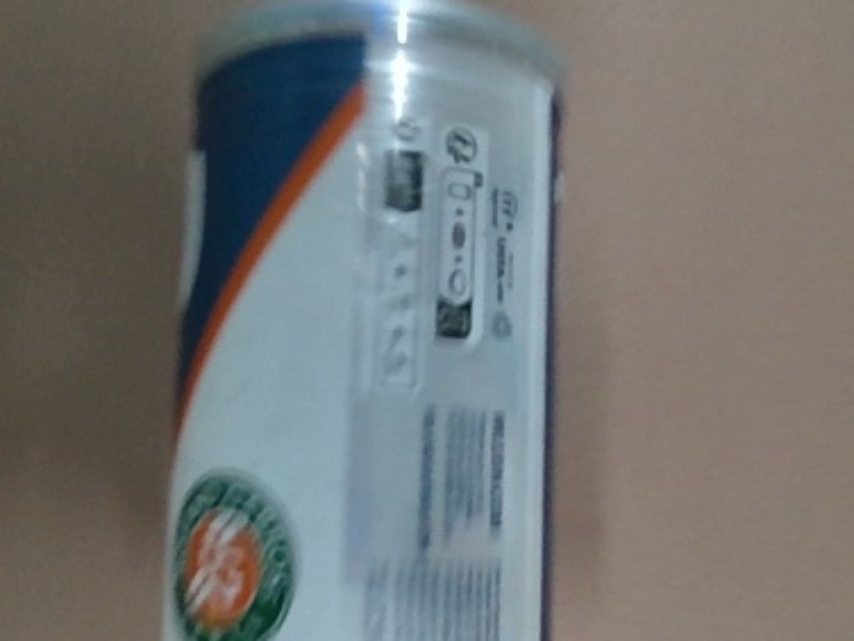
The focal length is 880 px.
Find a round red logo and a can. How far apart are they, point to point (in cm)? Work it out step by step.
Round red logo: at (232, 564), depth ≈ 12.9 cm
Can: at (364, 458), depth ≈ 12.8 cm
Gap in the image plane ≈ 2.5 cm
Depth gap = 12.9 − 12.8 = 0.1 cm
Distance = √(gap in the image plane² + depth gap²) = √(2.5² + 0.1²) = 2.5 cm
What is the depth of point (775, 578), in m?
0.232
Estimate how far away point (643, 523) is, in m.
0.229
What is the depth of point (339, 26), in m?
0.132
